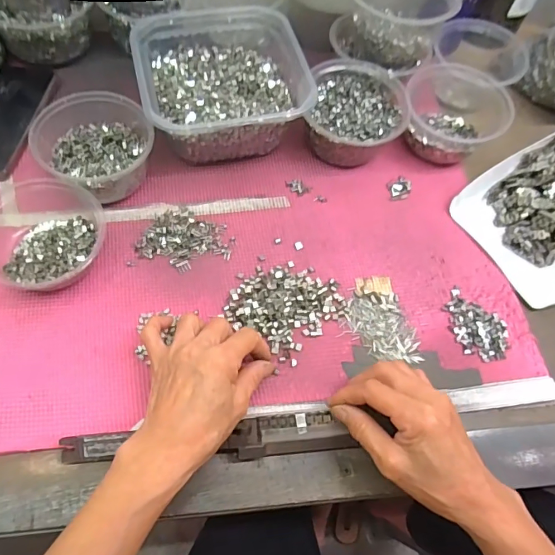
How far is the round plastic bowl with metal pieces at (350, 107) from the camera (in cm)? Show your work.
Edge pixels: (354, 60), (354, 167)
Actual span ≈ 12.0 cm
Span in pixels = 167 − 60 = 107 px
Focal length ≈ 440 px
Depth = focal length × actual span ÷ span in pixels = 440 × 12.0 ÷ 107 = 49.3 cm
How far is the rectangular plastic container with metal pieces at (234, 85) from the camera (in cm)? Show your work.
Edge pixels: (138, 85), (316, 85)
Actual span ≈ 19.9 cm
Span in pixels = 316 − 138 = 178 px
Depth = focal length × actual span ÷ span in pixels = 440 × 19.9 ÷ 178 = 49.2 cm
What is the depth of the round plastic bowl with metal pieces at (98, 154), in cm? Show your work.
Edge pixels: (28, 141), (153, 141)
Actual span ≈ 12.9 cm
Span in pixels = 153 − 28 = 125 px
Depth = focal length × actual span ÷ span in pixels = 440 × 12.9 ÷ 125 = 45.4 cm
